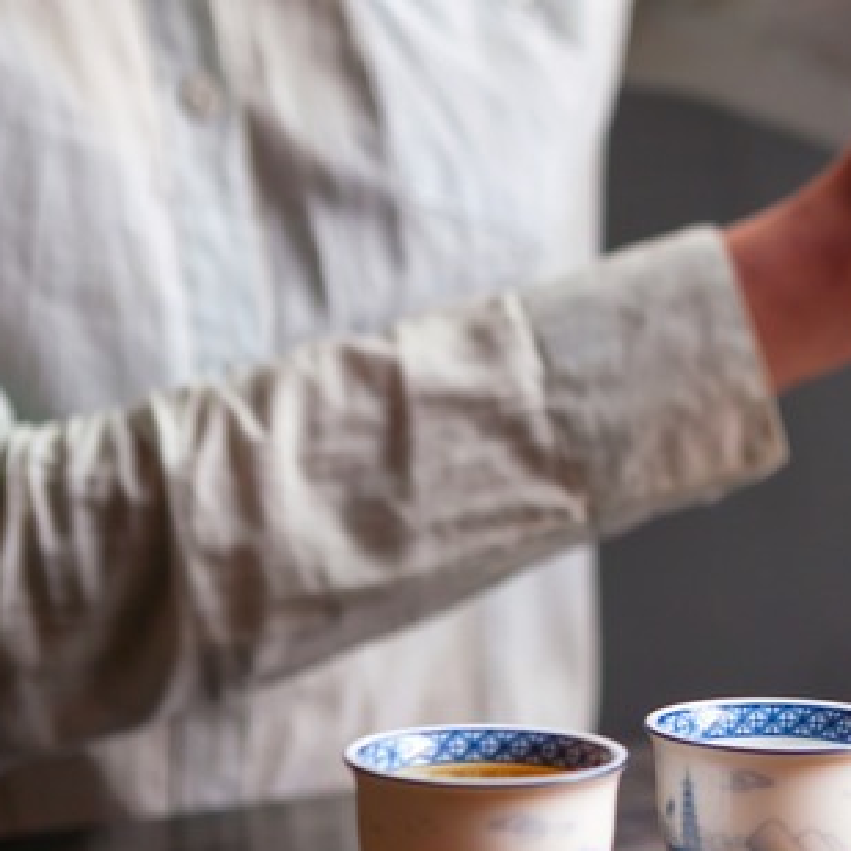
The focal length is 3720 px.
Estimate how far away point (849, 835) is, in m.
0.82
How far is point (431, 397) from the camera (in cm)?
115.8
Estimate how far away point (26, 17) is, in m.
1.22
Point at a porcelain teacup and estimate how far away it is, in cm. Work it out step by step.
Position in the image: (486, 838)
Edge pixels: (359, 833), (610, 844)
Size in the image = √((610 - 359)² + (844 - 833)²) = 251 px
Real size ≈ 5.3 cm
Depth = focal length · real size / size in the image = 3720 · 5.3 / 251 = 78.5 cm
